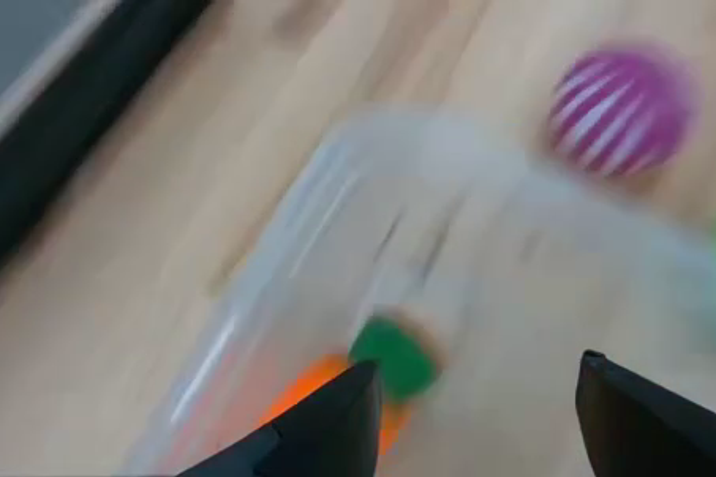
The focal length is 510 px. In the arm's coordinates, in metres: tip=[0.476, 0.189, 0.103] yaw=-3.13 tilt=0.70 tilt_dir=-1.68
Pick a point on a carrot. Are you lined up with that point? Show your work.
Carrot: at (399, 356)
Going straight down, the gripper lands at: (431, 420)
Gap right in the picture ≈ -0.014 m
Gap up in the picture ≈ 0.016 m
Picture right, in the arm's axes = (cos(yaw), sin(yaw)) = (cos(-3.13), sin(-3.13)) = (-1.000, -0.012)
Picture up, in the arm's axes = (-sin(yaw), cos(yaw)) = (0.012, -1.000)
Move = gap right × picture right + gap up × picture up = -0.014 × (-1.000, -0.012) + 0.016 × (0.012, -1.000) = (0.014, -0.016) m
New position = tip + move = (0.476, 0.189) + (0.014, -0.016) = (0.490, 0.173) m
Length of the move = √(0.014² + (-0.016)²) = 0.021 m
Lined up (within 0.02 m)? 0.021 ≥ 0.02, so no
